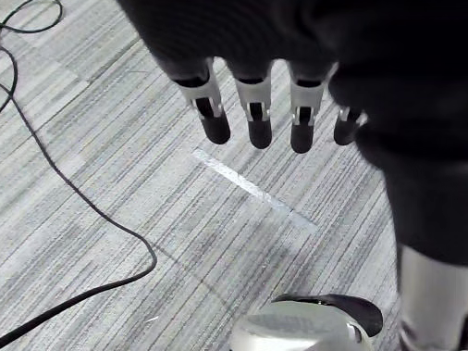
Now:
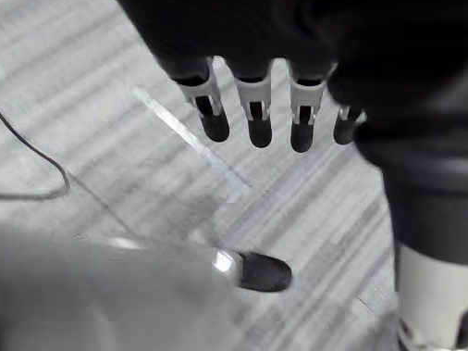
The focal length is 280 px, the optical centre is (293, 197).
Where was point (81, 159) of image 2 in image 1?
[160, 227]
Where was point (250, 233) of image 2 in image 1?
[324, 274]
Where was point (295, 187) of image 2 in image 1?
[363, 217]
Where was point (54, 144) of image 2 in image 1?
[134, 217]
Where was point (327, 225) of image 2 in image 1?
hidden
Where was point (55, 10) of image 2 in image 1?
[116, 97]
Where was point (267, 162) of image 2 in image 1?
[327, 196]
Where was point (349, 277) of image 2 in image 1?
hidden
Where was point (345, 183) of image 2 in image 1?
hidden
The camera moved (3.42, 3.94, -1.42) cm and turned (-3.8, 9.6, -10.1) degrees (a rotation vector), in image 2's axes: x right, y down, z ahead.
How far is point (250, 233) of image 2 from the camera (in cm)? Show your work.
In image 1: (324, 274)
Lens distortion: small
Corrected for the turn = (324, 274) rotated by (3.8, -9.6, 10.1) degrees = (265, 254)
Disparity in y = 254 - 233 = 21 px
Pixels from centre = 254 - 197 = 57 px
Depth = (focal length * move down - pixels from centre * move ahead) / disparity = (280 * 3.94 - 57 * (-1.42)) / 21 = (1103.2 - (-80.94)) / 21 = 1184.14 / 21 = 56.4 cm
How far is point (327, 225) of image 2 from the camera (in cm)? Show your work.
In image 1: hidden, so can't triangulate
Depth: about 58.4 cm
